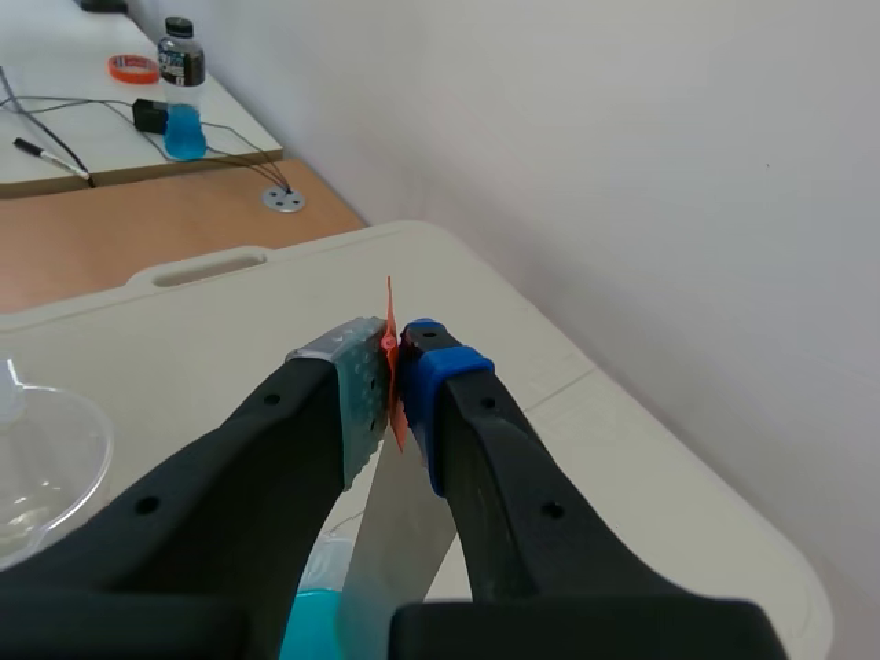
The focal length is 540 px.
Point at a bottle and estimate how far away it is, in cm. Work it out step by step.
Position in the image: (182, 55)
Edge pixels: (164, 89), (203, 86)
Size in the image = √((203 − 164)² + (89 − 86)²) = 39 px
Physical size ≈ 6.0 cm
Distance from the camera = focal length × physical size ÷ size in the image = 540 × 6.0 ÷ 39 = 83.1 cm
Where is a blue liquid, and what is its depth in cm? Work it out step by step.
Position in the image: (184, 138)
Edge pixels: (185, 105), (185, 160)
Size in the image = 160 − 105 = 55 px
Physical size ≈ 9.0 cm
Distance from the camera = focal length × physical size ÷ size in the image = 540 × 9.0 ÷ 55 = 88.4 cm
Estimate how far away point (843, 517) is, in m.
0.548
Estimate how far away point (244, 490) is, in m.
0.074
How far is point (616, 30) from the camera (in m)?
0.549
